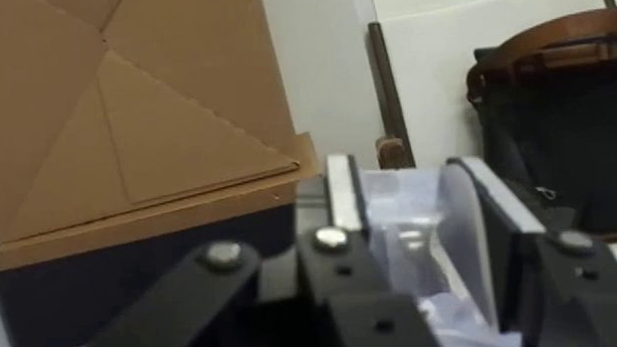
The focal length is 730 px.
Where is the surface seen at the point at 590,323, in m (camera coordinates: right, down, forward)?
(0.037, 0.020, 0.100)

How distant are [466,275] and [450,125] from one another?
1.432 meters

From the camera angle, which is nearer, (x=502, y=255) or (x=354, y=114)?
(x=502, y=255)

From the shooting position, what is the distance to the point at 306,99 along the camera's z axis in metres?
1.413

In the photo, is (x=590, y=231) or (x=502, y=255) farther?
(x=590, y=231)

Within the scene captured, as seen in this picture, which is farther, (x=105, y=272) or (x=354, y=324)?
(x=105, y=272)

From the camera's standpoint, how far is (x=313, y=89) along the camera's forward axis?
1408 millimetres

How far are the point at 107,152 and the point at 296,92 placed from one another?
384 millimetres

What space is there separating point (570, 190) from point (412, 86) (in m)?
0.399

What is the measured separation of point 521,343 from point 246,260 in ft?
0.162

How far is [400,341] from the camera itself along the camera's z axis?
9.6cm

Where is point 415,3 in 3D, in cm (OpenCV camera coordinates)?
(42.6, -68.3, 290.8)

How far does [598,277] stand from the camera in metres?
0.117

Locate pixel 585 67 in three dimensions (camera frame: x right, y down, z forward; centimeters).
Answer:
(46.7, -18.2, 125.5)

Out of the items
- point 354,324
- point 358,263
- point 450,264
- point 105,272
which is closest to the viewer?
point 354,324

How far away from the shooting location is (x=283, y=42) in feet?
4.548

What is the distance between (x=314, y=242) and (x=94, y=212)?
1.207m

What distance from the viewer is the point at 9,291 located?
125.9cm

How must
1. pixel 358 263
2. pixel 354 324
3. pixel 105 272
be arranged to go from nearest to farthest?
pixel 354 324 < pixel 358 263 < pixel 105 272

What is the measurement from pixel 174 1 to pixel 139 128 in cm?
22.8

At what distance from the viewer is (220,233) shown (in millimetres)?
1223

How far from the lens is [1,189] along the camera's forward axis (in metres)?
1.273

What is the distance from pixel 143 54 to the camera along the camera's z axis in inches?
48.56
